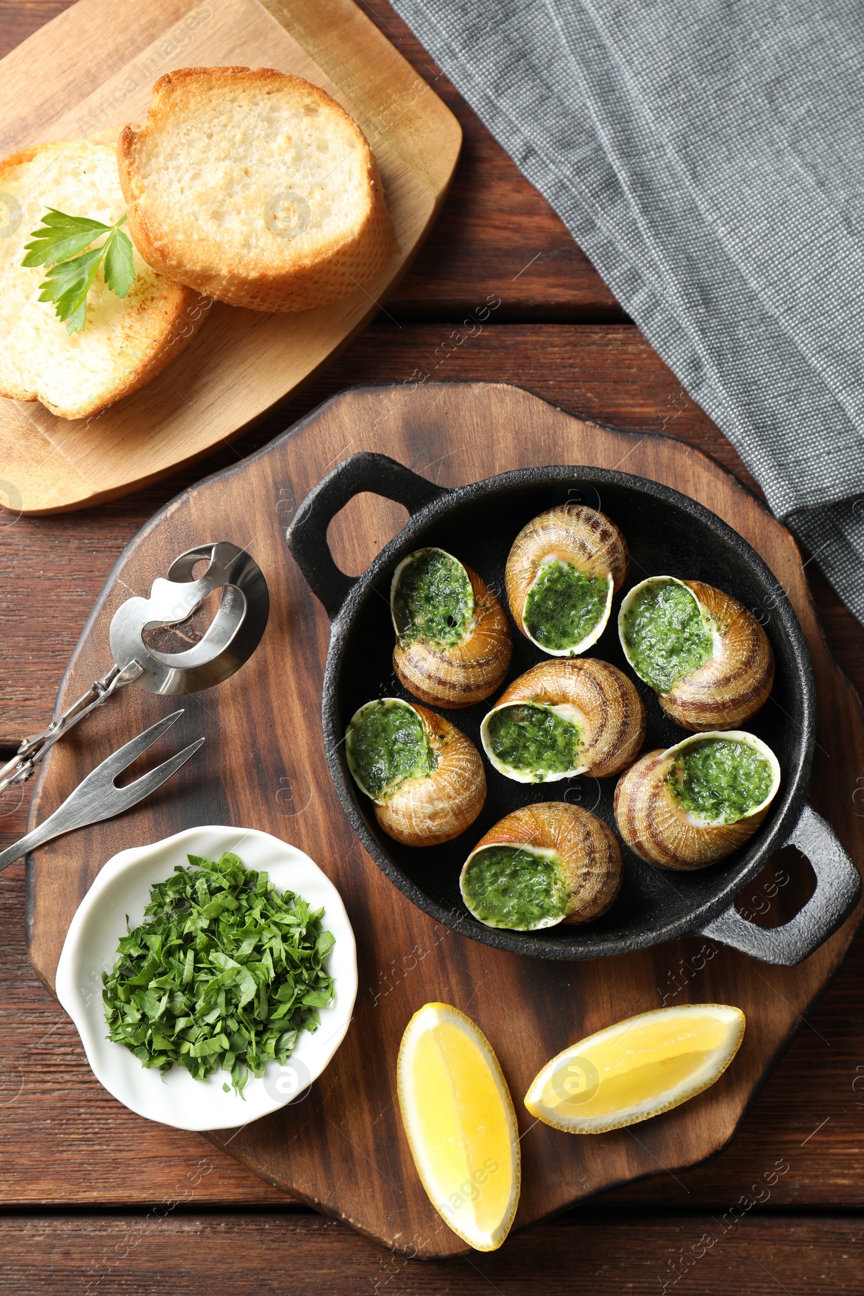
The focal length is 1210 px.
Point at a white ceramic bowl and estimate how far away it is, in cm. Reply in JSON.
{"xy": [101, 957], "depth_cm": 33.3}
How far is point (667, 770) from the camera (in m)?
0.328
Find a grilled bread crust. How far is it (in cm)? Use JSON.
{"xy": [255, 189], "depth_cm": 35.3}
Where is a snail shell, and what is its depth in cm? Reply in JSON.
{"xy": [671, 819], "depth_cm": 32.3}
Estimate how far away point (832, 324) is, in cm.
33.5
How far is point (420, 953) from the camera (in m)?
0.339
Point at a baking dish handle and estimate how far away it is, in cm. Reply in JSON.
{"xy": [336, 500], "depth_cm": 31.4}
